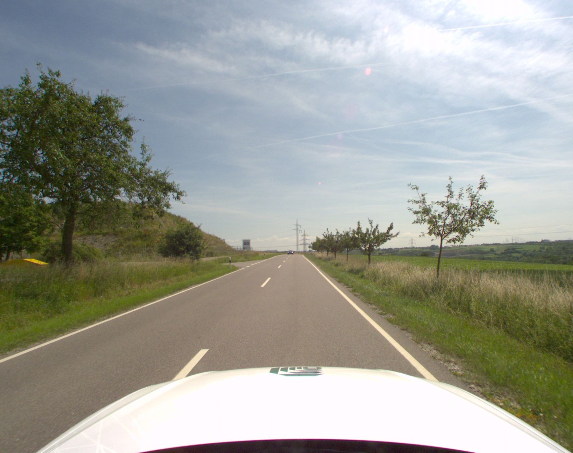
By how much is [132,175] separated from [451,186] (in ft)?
41.8

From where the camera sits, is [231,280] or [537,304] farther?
[231,280]

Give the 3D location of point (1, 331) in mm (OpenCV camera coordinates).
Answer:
(-6158, 2253, 6846)

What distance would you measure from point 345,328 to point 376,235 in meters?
19.9

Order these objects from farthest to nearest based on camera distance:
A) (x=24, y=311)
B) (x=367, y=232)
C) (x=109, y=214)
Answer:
(x=367, y=232)
(x=109, y=214)
(x=24, y=311)

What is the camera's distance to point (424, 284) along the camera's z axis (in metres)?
11.2

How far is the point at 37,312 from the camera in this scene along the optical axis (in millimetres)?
8338

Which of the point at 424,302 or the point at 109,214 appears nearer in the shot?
the point at 424,302

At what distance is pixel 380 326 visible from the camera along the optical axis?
607 centimetres

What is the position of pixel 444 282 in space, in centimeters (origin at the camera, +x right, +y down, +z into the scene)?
(512, 180, 1012)

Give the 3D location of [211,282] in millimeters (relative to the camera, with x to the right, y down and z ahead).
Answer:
(-3733, 2762, 15723)

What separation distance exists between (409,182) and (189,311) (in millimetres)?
9253

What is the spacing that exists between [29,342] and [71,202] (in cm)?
814

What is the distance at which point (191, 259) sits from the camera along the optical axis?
77.4 feet

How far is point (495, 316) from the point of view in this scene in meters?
6.72

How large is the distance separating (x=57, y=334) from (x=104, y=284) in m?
5.48

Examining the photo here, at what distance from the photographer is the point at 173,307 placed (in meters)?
8.66

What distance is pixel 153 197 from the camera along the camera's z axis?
13889 mm

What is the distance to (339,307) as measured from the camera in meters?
8.05

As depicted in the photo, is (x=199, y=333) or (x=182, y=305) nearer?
(x=199, y=333)

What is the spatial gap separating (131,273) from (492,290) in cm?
1364

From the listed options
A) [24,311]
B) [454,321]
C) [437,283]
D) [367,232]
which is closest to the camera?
[454,321]

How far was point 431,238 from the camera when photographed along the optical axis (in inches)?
510
